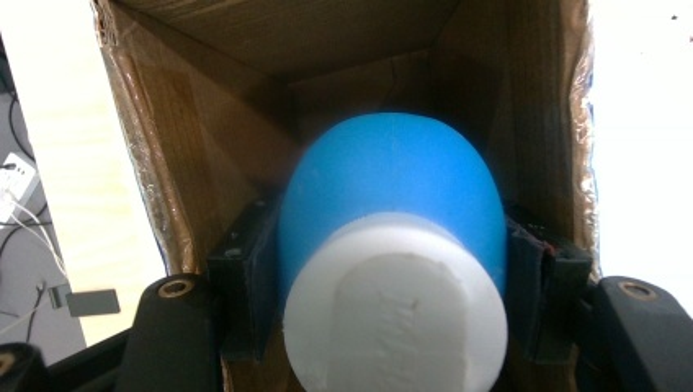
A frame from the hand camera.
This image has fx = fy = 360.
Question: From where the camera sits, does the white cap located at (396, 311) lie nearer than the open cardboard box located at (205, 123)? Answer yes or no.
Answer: Yes

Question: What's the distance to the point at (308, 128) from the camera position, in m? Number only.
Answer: 0.242

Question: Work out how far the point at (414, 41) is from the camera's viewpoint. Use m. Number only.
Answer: 0.193

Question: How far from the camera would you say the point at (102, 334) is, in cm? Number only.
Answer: 30.6

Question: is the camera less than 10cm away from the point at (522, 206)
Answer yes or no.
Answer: Yes

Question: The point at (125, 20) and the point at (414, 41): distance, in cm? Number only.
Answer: 15.1

